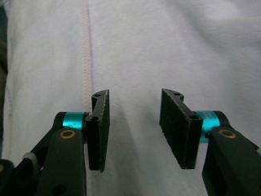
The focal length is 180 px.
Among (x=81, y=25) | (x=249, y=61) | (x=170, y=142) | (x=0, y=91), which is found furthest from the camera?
(x=0, y=91)

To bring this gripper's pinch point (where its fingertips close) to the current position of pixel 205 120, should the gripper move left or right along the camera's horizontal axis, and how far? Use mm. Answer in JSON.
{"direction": "right", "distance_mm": 33}

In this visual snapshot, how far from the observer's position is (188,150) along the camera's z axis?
7.7 centimetres

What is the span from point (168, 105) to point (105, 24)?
0.339 ft

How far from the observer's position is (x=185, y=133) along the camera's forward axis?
77 millimetres

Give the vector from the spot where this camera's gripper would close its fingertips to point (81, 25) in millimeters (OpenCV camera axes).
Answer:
(-45, -72, 43)

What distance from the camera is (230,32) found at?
143 mm

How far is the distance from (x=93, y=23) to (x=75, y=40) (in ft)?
0.074

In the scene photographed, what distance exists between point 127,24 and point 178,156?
4.75 inches

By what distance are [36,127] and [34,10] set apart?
0.116 meters

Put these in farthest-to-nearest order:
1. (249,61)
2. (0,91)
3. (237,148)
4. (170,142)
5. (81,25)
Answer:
(0,91)
(81,25)
(249,61)
(170,142)
(237,148)

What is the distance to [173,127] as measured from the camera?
8.9 centimetres

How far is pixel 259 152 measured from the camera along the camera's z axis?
6.6 centimetres

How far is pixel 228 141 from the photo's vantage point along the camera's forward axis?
2.64 inches

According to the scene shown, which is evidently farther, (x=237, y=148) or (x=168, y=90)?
(x=168, y=90)

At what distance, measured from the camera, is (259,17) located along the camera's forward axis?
147mm

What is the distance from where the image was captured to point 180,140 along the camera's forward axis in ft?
0.267

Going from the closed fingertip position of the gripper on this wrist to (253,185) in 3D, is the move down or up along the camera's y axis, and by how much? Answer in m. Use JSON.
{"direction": "down", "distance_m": 0.017}

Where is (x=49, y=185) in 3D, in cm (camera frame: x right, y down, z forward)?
(-2.2, 2.4, 4.7)

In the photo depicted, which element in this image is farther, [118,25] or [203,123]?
[118,25]

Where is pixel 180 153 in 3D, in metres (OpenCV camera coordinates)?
(0.022, 0.025, 0.081)

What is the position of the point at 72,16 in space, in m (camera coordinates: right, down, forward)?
(-0.053, -0.074, 0.158)

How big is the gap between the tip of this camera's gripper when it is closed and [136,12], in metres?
0.094

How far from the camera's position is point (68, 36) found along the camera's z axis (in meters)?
0.155

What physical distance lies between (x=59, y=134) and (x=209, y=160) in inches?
2.35

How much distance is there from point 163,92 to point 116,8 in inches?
4.00

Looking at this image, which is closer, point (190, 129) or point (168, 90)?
point (190, 129)
